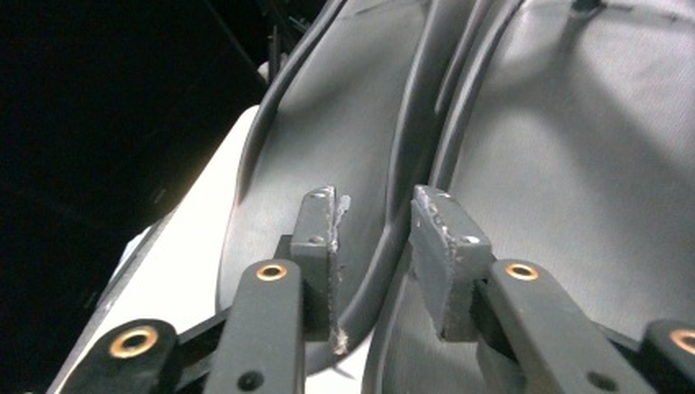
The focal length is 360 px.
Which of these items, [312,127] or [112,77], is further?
[112,77]

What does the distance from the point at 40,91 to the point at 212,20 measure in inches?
24.90

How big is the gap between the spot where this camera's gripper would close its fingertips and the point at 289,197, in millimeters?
108

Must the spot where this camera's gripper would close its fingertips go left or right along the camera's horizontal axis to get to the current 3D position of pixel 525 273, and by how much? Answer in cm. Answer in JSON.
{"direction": "right", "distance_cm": 2.7}

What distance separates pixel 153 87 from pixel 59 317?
2.594 ft

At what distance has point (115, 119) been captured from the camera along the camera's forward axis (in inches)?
44.22

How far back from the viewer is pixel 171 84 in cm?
125.5

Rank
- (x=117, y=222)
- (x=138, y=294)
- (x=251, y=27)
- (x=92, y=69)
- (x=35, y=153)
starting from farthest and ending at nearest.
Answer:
1. (x=251, y=27)
2. (x=117, y=222)
3. (x=92, y=69)
4. (x=35, y=153)
5. (x=138, y=294)

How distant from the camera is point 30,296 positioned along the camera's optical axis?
40.24 inches

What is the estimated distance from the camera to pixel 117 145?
1.144 meters

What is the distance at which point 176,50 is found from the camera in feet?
4.082

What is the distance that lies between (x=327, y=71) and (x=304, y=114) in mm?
33

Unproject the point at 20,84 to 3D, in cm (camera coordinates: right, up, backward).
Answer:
(-83.5, 28.7, -90.7)

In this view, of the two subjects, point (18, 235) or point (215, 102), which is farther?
point (215, 102)

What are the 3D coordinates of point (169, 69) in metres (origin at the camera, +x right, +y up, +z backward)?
(-0.619, 0.443, -1.240)

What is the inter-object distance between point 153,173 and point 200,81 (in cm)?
39.0

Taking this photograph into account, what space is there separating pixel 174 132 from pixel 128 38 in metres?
0.330

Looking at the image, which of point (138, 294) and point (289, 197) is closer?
point (289, 197)

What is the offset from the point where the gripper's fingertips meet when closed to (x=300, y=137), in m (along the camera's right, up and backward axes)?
(-0.038, 0.044, -0.112)

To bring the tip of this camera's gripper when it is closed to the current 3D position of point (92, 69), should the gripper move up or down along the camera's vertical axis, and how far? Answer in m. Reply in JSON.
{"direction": "up", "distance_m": 0.379}

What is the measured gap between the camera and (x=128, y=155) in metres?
1.184

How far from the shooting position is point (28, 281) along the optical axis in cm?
101.3

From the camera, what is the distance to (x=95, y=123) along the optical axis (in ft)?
3.536

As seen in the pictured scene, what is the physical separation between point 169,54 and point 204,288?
1.113 metres

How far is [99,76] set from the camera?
3.466 feet

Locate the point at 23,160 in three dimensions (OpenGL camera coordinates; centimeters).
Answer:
(-86.2, 9.7, -94.4)

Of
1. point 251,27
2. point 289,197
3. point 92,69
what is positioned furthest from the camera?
point 251,27
